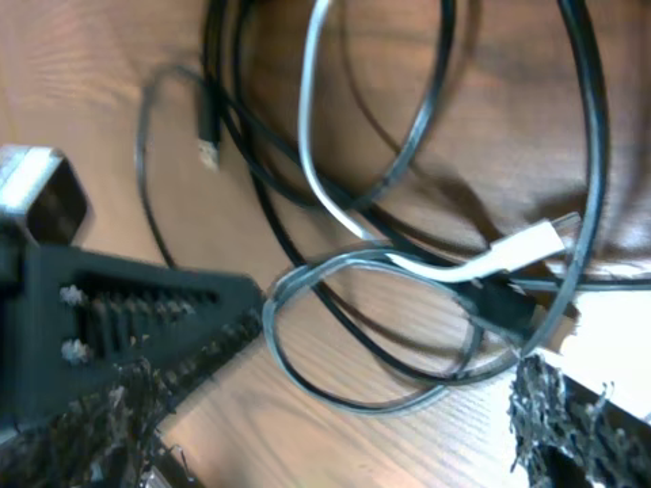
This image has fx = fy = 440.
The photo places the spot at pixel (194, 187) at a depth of 28.8 centimeters.
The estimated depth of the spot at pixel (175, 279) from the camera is 15.9 centimeters.
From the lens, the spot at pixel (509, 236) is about 14.1 centimeters away.
